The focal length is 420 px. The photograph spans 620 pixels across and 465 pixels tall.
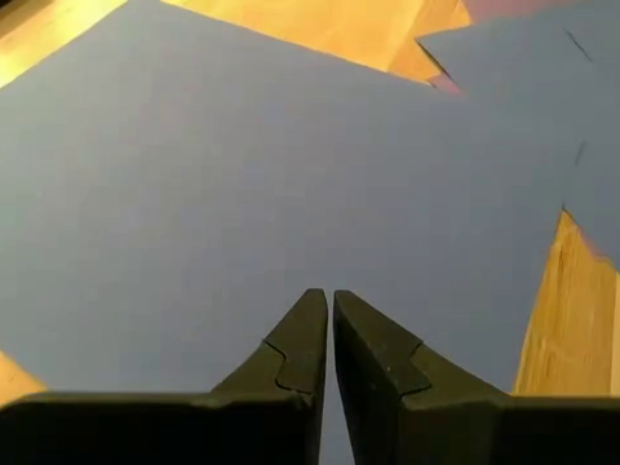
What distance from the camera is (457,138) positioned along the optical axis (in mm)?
226

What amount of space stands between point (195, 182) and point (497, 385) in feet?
0.513

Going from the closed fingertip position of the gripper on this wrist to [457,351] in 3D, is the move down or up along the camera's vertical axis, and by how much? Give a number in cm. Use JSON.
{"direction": "down", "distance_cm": 2.6}

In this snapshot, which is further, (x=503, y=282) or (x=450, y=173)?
(x=450, y=173)

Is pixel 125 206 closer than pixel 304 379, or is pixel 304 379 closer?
pixel 304 379

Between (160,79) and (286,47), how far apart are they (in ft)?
0.269

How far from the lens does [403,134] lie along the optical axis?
22.7 cm

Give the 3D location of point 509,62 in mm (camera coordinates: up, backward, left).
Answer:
(106, -266, -124)

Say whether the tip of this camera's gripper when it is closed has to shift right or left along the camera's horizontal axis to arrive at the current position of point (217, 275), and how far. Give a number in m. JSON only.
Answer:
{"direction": "left", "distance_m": 0.043}

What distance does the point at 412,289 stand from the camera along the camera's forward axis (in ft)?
0.578

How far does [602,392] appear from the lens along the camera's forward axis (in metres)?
0.157

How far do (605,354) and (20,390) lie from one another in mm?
221

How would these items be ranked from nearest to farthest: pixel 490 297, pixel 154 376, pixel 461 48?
1. pixel 154 376
2. pixel 490 297
3. pixel 461 48

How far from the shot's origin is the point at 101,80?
0.246 m

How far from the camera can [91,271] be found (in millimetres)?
174

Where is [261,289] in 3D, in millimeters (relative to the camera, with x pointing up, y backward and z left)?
(-24, -173, 20)

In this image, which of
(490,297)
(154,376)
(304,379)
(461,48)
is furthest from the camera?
(461,48)

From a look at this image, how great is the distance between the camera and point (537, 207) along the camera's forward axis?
0.203 meters

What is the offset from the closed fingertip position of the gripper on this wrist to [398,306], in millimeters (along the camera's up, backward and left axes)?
(-10, -62, -32)

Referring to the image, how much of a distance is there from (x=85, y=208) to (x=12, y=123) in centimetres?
8.3

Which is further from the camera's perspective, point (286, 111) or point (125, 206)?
point (286, 111)

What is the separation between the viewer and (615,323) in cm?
17.2

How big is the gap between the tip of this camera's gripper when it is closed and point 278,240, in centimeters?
8.1

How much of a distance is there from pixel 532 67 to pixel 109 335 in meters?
0.279

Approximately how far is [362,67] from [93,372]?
219 mm

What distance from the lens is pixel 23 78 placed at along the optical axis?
245 mm

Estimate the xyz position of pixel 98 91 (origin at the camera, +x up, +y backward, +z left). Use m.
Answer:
(0.084, -0.240, 0.125)
